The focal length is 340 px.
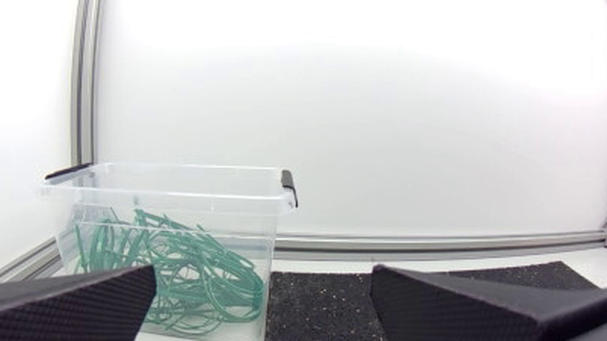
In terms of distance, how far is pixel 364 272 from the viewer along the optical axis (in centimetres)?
55.6

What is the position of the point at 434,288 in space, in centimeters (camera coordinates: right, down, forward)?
(3.2, 2.8, 7.4)

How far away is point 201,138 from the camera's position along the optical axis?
608 millimetres

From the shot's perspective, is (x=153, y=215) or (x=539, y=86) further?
(x=539, y=86)

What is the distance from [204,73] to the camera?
59.0 cm

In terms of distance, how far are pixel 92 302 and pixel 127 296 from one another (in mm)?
16

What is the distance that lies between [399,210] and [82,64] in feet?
2.204

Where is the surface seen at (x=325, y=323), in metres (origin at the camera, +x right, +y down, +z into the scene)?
(0.030, 0.181, 0.378)

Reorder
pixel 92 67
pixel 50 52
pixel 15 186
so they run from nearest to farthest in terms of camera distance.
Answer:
pixel 15 186 < pixel 50 52 < pixel 92 67

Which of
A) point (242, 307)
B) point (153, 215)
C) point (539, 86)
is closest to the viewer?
point (153, 215)

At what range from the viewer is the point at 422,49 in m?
0.609

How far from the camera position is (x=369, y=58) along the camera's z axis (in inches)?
23.84

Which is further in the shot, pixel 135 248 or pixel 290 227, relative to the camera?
pixel 290 227

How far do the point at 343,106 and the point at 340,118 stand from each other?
0.023 metres

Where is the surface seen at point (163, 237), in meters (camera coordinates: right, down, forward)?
(-0.132, 0.064, 0.303)

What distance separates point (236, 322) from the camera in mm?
332

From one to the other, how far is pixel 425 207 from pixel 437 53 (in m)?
0.305

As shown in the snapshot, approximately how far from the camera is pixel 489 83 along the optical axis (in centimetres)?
62.8

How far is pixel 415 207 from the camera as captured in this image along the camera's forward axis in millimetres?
655

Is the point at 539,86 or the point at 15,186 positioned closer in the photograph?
the point at 15,186

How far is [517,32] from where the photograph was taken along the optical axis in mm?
615

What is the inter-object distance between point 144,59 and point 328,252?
50.2 cm

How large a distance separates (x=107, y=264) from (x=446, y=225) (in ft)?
2.024
